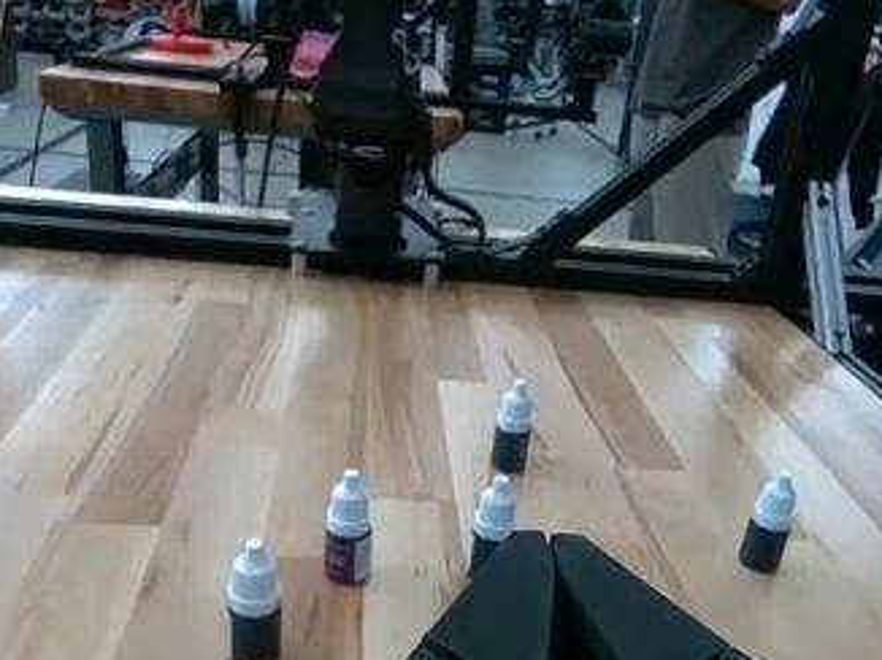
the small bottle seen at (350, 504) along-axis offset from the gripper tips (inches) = 8.8
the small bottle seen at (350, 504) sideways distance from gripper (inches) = 2.5 left
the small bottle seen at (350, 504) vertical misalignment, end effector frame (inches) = 3.7 down
